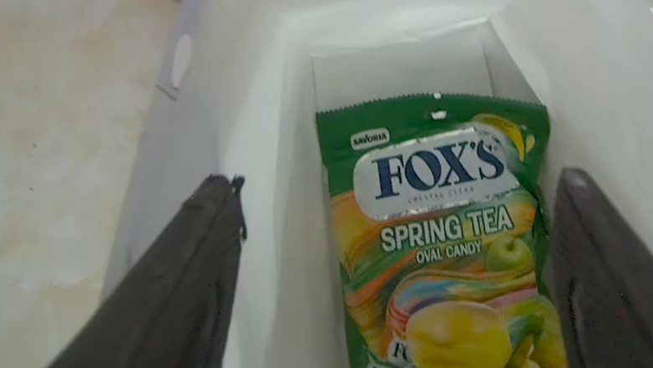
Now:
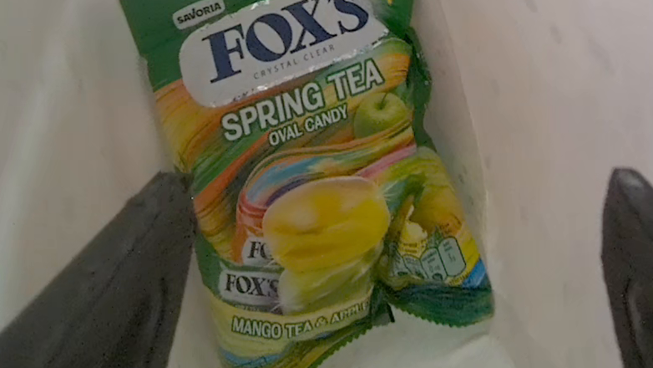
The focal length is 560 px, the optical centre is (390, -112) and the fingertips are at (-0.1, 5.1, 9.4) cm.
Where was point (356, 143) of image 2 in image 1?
[487, 276]
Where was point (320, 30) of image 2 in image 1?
[463, 172]
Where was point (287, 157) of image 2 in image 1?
[430, 275]
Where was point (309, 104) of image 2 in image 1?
[450, 234]
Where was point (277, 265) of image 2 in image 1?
out of view
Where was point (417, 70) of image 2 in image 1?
[540, 223]
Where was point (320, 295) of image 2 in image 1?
out of view
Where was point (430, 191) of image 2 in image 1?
[547, 336]
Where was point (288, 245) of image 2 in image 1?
[425, 353]
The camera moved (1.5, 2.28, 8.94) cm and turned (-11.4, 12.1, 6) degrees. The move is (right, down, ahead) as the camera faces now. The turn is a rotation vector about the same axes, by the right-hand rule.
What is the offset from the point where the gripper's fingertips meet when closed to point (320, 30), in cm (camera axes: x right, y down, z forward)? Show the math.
Match in image 1: (463, 172)
Lens distortion: small
Without the rotation = (463, 172) rotated by (11.4, -12.1, -6) degrees = (364, 39)
Parallax in x = 364 - 320 = 44 px
Pixels from centre = 364 - 390 = -26 px
Depth = (focal length · move right - pixels from centre · move ahead) / parallax = (560 · 1.5 - (-26) · 8.94) / 44 = (840 - (-232.44)) / 44 = 1072.44 / 44 = 24.4 cm
Right of the camera ≈ -3.0 cm
Down from the camera ≈ 5.7 cm
From the fingertips = (right, down, depth) - fingertips = (-3.0, 5.7, 24.4) - (-0.1, 5.1, 9.4) = (-2.9, 0.6, 15.0) cm
Between the fingers? no
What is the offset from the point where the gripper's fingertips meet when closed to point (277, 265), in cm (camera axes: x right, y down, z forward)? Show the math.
Match in image 1: out of view, so can't triangulate
Depth ≈ 22.6 cm
Right of the camera ≈ -4.6 cm
Down from the camera ≈ 14.2 cm
From the fingertips = (right, down, depth) - fingertips = (-4.6, 14.2, 22.6) - (-0.1, 5.1, 9.4) = (-4.5, 9.1, 13.2) cm
Between the fingers? no
